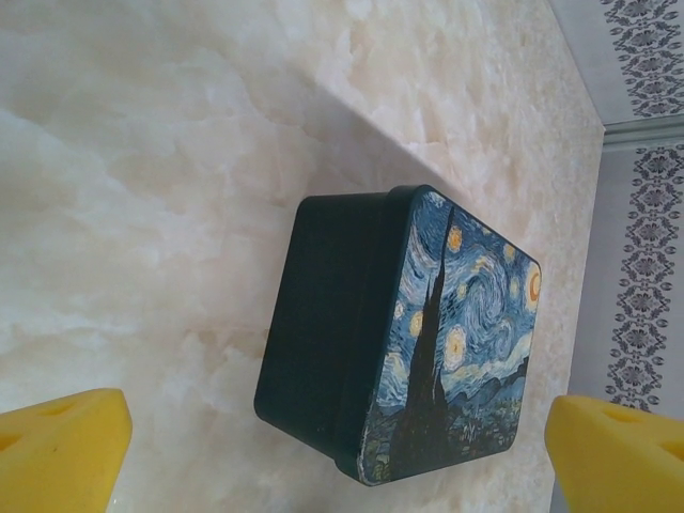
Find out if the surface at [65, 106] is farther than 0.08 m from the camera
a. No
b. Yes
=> b.
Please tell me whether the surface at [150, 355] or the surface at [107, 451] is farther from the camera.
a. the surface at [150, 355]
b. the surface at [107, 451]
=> a.
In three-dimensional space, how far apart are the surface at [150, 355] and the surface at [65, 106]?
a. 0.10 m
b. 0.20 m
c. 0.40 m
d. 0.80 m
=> a.
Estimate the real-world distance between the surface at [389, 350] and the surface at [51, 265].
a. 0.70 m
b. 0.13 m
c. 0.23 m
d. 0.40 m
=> b.
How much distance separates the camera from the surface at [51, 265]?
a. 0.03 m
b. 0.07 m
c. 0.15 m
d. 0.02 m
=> c.
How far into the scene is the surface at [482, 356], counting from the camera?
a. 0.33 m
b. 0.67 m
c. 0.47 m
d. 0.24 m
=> d.
